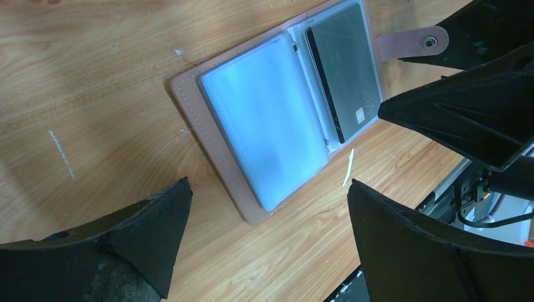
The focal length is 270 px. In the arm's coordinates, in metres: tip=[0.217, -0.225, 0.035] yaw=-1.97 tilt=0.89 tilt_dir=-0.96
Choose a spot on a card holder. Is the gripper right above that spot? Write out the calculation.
Card holder: at (279, 100)
Going straight down, the gripper lands at: (250, 177)
Gap right in the picture ≈ 0.019 m
Gap up in the picture ≈ 0.046 m
Picture right, in the arm's axes = (cos(yaw), sin(yaw)) = (cos(-1.97), sin(-1.97)) = (-0.389, -0.921)
Picture up, in the arm's axes = (-sin(yaw), cos(yaw)) = (0.921, -0.389)
Move = gap right * picture right + gap up * picture up = 0.019 * (-0.389, -0.921) + 0.046 * (0.921, -0.389) = (0.035, -0.035) m
New position = tip + move = (0.217, -0.225) + (0.035, -0.035) = (0.252, -0.260) m
Distance to move = sqrt(0.035^2 + (-0.035)^2) = 0.049 m
Lined up (within 0.02 m)? 0.049 >= 0.02, so no
